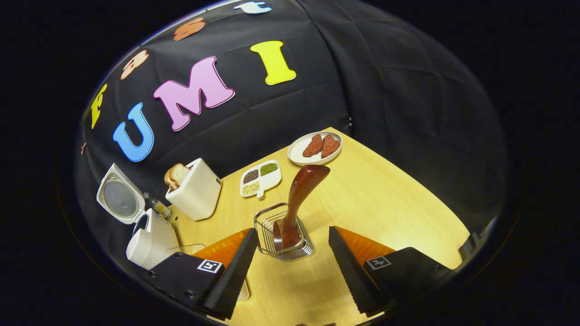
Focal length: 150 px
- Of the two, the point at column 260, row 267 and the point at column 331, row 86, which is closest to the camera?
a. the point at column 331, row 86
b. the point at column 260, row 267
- b.
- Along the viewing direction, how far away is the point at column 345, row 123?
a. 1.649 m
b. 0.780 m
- b.
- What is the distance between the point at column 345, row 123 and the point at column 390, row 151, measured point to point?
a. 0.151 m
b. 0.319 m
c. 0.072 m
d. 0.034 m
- b.
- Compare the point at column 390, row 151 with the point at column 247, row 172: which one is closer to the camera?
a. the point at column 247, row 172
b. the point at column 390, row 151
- a.
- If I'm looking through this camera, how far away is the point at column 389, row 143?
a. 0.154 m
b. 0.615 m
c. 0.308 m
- b.
